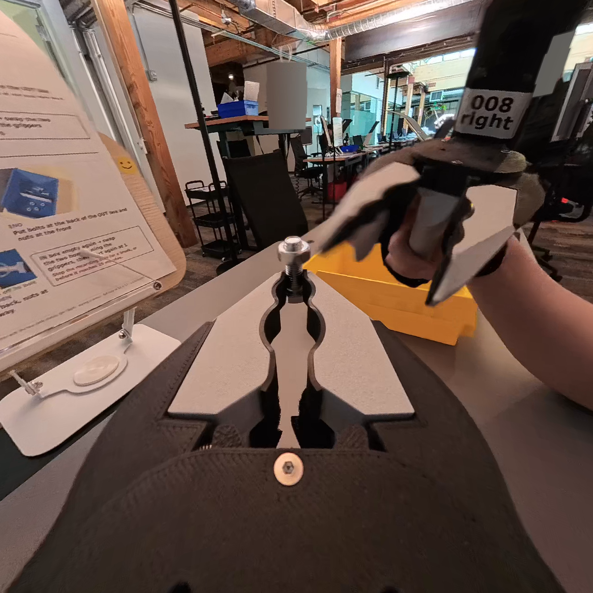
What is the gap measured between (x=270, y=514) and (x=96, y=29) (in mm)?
5386

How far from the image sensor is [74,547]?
4.1 cm

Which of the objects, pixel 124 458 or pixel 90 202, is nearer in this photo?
pixel 124 458

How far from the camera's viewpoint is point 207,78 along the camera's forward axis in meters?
4.845

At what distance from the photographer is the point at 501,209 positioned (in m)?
0.134

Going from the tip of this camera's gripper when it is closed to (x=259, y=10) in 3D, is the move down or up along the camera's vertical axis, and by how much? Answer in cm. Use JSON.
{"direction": "up", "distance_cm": 414.7}

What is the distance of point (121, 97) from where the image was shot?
3592 millimetres

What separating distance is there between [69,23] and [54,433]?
5.068 m

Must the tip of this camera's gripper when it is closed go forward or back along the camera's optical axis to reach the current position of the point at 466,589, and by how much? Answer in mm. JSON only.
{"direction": "back", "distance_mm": 116}

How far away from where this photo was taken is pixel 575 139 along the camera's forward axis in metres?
1.282

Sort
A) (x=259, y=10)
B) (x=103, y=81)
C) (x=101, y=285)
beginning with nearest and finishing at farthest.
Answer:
(x=101, y=285) → (x=103, y=81) → (x=259, y=10)

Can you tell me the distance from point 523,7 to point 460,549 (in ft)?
0.747

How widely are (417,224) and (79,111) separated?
0.439 meters

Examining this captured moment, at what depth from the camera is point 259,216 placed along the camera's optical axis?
3.361ft

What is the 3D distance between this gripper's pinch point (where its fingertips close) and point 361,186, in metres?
0.068

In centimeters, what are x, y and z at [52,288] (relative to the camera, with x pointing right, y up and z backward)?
(-28.0, 0.9, -28.6)

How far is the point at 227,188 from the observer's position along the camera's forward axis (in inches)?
92.97

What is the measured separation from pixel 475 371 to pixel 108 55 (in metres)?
5.345

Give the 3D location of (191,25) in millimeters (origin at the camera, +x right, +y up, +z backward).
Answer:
(-1850, 4782, -4390)

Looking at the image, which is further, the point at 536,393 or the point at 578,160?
the point at 578,160

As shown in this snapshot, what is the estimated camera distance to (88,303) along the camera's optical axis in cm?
30.8

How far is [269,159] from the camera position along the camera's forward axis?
1.124 metres

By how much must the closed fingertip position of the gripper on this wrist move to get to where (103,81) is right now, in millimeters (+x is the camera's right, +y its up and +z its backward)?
(-2631, 2920, -3236)

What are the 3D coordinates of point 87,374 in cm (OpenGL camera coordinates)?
(-33.2, -12.4, -39.5)

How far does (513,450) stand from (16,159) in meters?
0.635

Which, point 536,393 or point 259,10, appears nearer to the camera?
point 536,393

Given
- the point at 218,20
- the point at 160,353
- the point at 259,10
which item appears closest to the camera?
the point at 160,353
